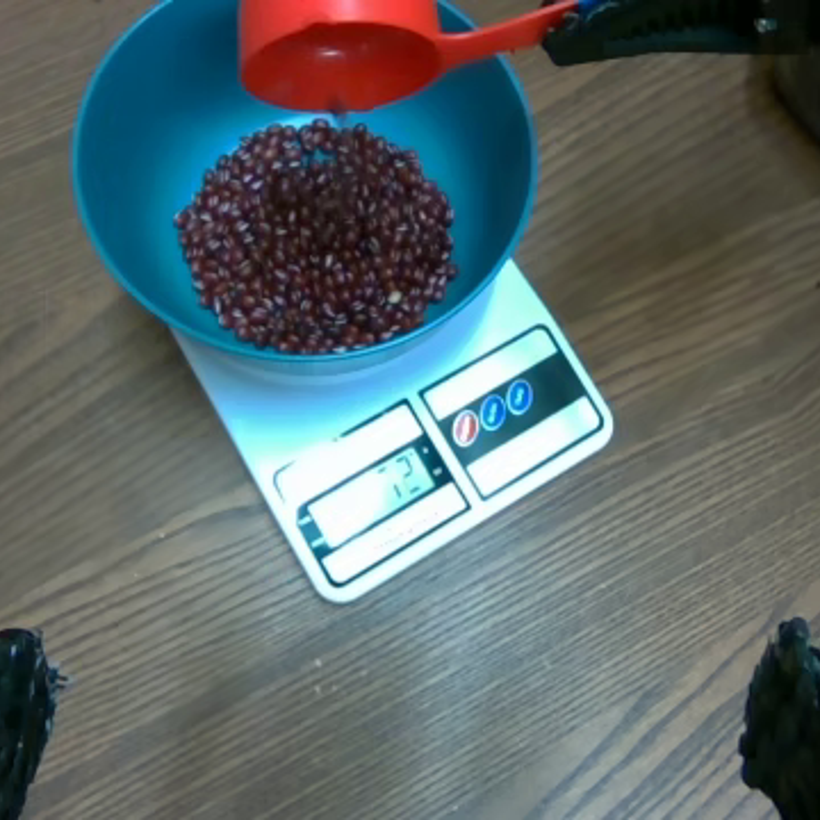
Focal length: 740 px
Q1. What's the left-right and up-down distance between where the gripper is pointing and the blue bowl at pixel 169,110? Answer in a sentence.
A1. The offset is 101 millimetres left and 50 millimetres up.

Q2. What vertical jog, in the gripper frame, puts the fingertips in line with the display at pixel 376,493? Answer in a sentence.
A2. The up/down offset of the display at pixel 376,493 from the tool axis, in the end effector's frame, is 99 millimetres down.

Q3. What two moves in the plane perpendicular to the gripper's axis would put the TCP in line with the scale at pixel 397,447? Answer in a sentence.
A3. The sideways and vertical offset from the gripper's axis to the scale at pixel 397,447 is 6 millimetres left and 84 millimetres down.

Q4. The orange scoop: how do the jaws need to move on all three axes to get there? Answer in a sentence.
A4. Move 21 millimetres left, 71 millimetres up and 180 millimetres forward.

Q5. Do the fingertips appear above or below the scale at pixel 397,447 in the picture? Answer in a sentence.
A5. The fingertips appear below the scale at pixel 397,447 in the picture.

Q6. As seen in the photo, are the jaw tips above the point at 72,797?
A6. Yes.

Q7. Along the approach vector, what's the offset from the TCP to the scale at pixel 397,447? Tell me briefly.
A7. 211 millimetres along the approach axis.

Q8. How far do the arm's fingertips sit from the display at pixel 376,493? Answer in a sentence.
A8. I estimate 223 millimetres.

